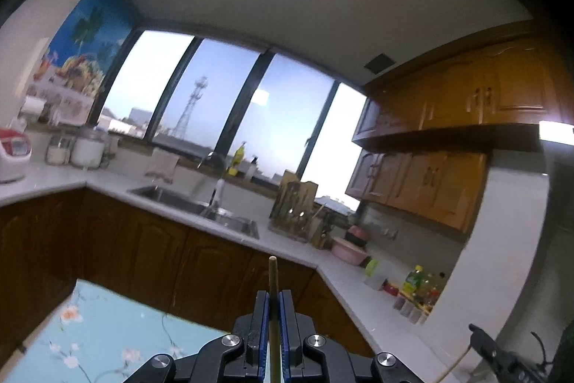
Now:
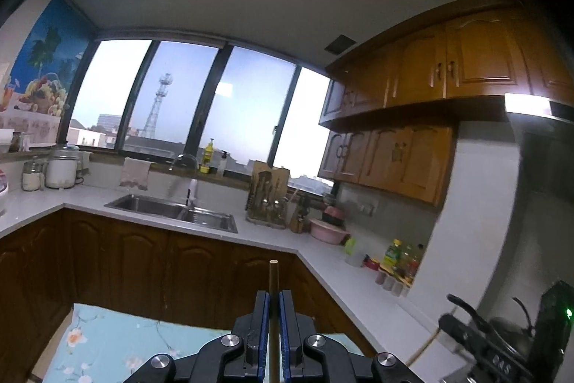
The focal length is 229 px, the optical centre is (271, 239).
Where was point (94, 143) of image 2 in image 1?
[124, 132]
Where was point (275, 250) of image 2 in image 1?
[294, 262]
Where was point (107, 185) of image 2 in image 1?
[132, 173]
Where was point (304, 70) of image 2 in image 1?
[341, 86]
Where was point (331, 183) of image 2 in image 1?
[356, 204]
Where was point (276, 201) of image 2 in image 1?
[301, 213]
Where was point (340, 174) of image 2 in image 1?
[368, 194]
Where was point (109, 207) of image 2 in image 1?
[132, 194]
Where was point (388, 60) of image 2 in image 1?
[426, 82]
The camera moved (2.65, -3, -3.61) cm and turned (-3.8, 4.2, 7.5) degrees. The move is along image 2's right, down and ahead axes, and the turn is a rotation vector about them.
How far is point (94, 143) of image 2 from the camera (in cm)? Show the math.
In image 1: (124, 132)
Lens distortion: too large to triangulate
Estimated depth ~ 137.4 cm
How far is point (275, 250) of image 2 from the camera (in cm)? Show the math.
In image 1: (294, 262)
Lens distortion: small
Corrected for the turn = (294, 262) rotated by (3.8, -4.2, -7.5) degrees = (279, 245)
Disparity in y = 245 - 250 = -5 px, too small to triangulate
Estimated depth ~ 127.5 cm
